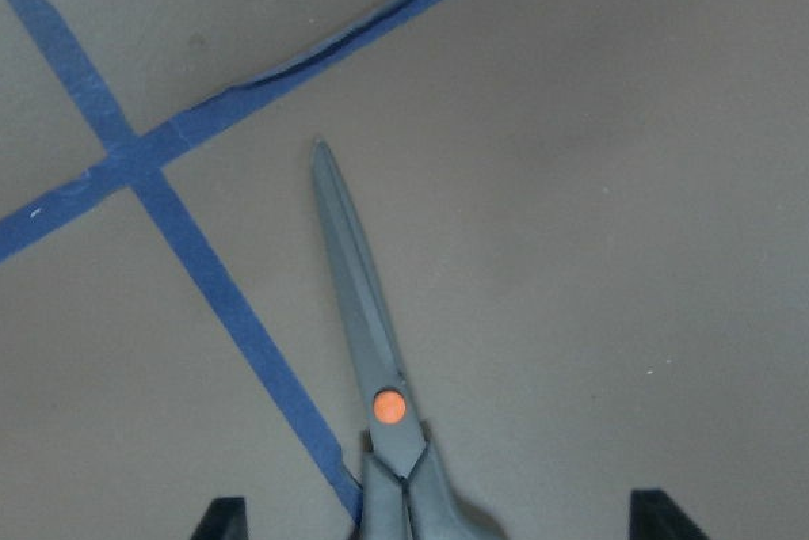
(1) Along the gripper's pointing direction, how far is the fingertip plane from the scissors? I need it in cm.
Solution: 3.6 centimetres
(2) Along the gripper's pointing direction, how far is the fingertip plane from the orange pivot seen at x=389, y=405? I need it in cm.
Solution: 3.5 centimetres
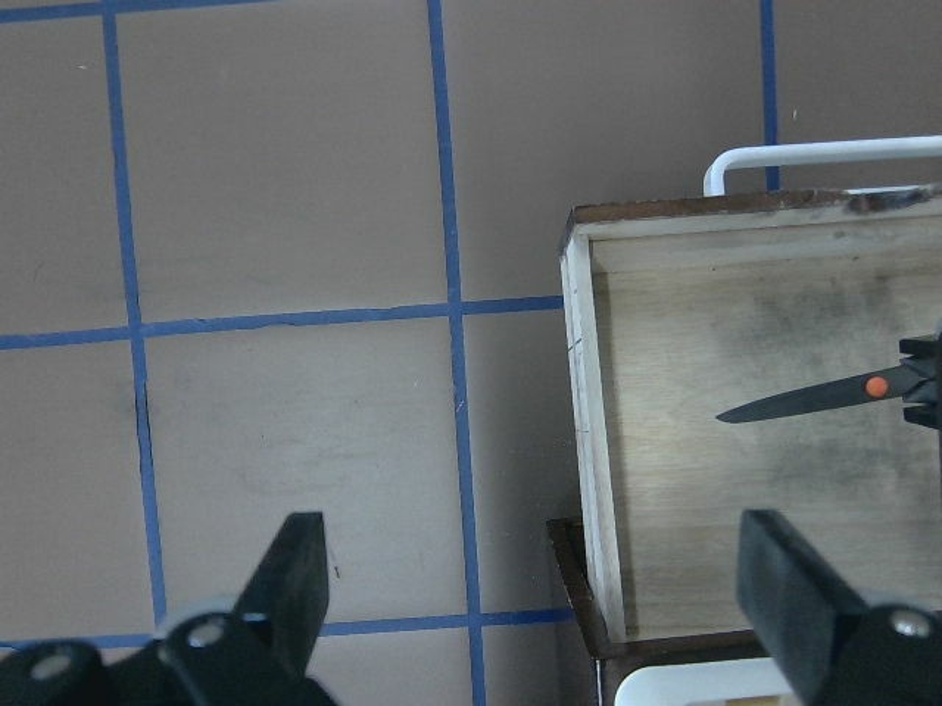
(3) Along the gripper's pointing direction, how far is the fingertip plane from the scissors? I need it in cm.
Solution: 18.4 centimetres
